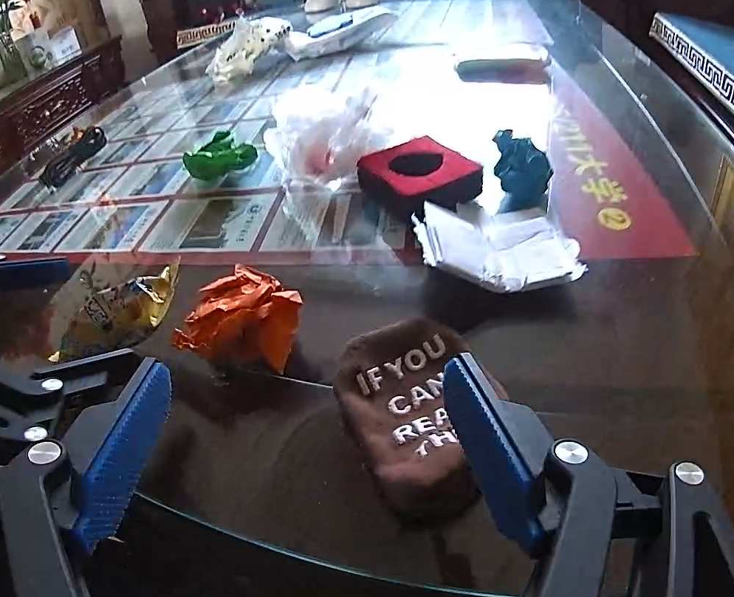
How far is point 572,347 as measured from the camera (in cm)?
20.9

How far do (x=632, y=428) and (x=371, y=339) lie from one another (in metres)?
0.13

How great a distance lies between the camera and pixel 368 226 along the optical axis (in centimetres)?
30.0

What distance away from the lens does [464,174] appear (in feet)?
0.93

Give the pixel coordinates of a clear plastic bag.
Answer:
[321,134]

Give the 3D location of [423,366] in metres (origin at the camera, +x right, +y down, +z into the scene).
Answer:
(0.026, 0.031, 0.203)

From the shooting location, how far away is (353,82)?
0.53 m

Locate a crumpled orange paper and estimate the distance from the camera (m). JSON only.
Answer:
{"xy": [247, 315], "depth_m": 0.198}

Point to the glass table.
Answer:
(712, 377)

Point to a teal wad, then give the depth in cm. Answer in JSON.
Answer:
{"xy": [524, 167], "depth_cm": 27.9}

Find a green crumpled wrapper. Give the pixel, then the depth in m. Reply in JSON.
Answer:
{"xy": [221, 154], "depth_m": 0.347}

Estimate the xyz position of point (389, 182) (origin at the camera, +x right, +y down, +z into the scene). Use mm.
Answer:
(15, -74, 283)

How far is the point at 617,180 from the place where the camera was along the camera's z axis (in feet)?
0.99

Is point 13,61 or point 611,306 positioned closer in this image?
point 611,306

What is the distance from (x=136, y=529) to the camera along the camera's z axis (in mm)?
166

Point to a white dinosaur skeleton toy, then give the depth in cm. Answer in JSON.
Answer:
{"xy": [247, 45], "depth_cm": 60.5}

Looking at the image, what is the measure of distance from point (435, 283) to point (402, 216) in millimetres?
56

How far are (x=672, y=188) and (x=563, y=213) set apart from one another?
107mm

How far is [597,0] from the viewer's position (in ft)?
4.15

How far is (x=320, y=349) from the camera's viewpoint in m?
0.23

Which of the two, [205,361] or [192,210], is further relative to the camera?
[192,210]

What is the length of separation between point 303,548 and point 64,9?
9.456 ft

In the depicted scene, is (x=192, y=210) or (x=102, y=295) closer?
(x=102, y=295)
